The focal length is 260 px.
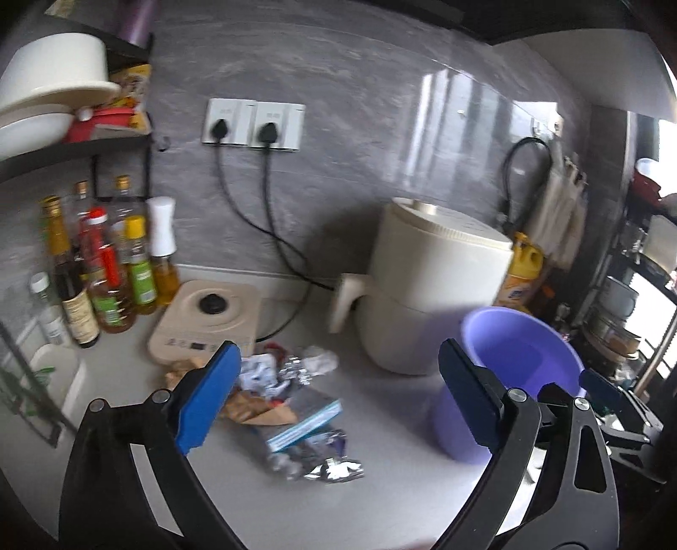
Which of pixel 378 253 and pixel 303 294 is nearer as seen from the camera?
pixel 378 253

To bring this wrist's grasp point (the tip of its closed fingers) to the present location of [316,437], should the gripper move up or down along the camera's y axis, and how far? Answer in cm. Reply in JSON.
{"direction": "down", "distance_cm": 15.4}

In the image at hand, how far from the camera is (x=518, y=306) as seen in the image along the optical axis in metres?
0.594

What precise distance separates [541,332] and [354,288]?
0.306m

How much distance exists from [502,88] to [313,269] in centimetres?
61.7

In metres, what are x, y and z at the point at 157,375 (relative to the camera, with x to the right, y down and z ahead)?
(-0.268, 0.153, 0.296)

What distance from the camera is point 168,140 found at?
365mm

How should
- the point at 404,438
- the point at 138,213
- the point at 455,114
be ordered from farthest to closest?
the point at 455,114, the point at 138,213, the point at 404,438

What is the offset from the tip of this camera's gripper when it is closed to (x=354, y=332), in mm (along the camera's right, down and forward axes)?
(33, 82, 360)

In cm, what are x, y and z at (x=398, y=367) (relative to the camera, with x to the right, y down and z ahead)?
(9.7, 15.3, 39.1)

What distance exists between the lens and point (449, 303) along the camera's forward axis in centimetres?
33.4

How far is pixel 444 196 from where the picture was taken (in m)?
0.509

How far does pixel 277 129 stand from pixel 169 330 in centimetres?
38.3

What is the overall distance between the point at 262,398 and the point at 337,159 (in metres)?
0.403

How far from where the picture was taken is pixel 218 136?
0.376 m

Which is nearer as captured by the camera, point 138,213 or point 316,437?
point 316,437

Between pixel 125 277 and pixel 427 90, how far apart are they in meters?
0.654

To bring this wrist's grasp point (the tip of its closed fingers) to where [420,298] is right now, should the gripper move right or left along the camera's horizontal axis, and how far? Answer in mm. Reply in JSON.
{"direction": "right", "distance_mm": 111}

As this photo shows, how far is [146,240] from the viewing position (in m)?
0.364

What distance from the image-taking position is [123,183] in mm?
321

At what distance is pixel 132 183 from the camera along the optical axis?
37.4cm

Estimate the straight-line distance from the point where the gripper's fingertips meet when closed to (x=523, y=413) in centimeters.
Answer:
9.4

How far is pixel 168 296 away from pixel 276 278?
0.754 feet

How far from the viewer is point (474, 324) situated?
0.299m

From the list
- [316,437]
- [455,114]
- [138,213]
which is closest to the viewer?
[316,437]

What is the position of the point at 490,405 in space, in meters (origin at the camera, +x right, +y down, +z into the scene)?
(0.049, 0.043, 0.065)
